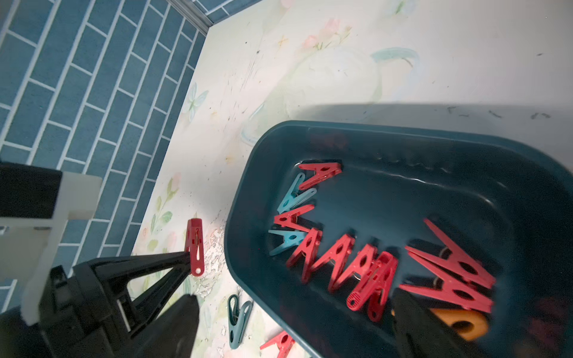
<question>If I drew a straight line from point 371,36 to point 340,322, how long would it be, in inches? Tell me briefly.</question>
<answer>Taking depth into account, point 371,36 and point 340,322 are 12.4in apart.</answer>
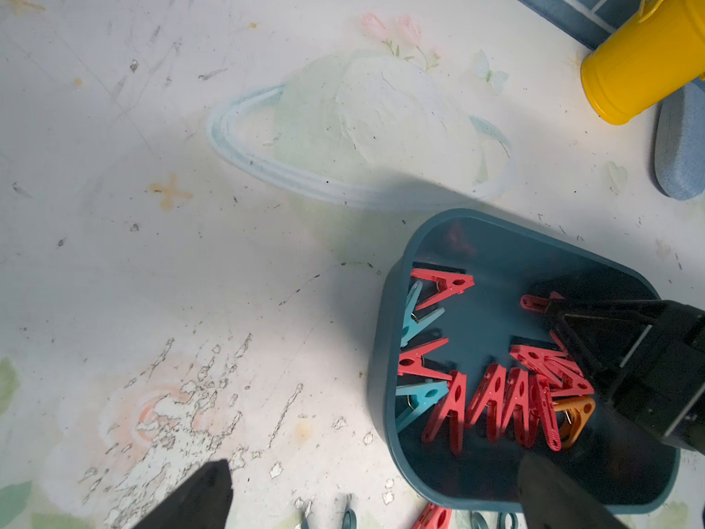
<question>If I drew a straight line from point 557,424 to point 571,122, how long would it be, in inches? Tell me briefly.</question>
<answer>Taking depth into account, point 557,424 and point 571,122 are 12.1in apart.</answer>
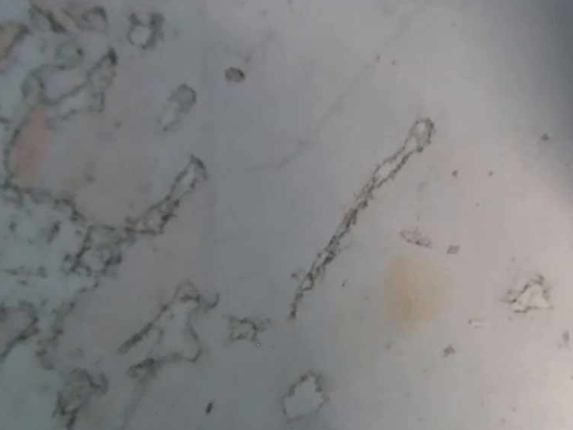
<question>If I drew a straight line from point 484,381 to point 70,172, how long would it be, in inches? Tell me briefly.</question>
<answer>Taking depth into account, point 484,381 and point 70,172 are 3.1in apart.</answer>
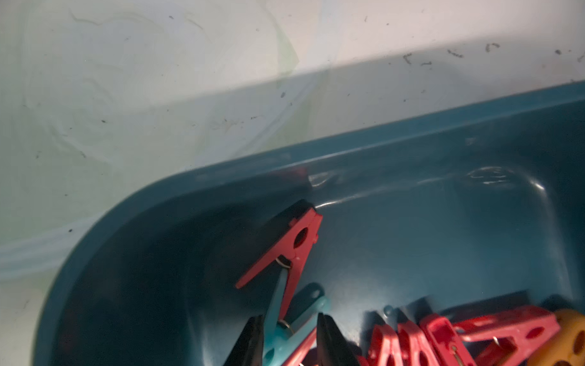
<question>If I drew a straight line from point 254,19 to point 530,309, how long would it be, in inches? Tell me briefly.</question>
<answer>Taking depth into account, point 254,19 and point 530,309 are 8.6in apart.</answer>
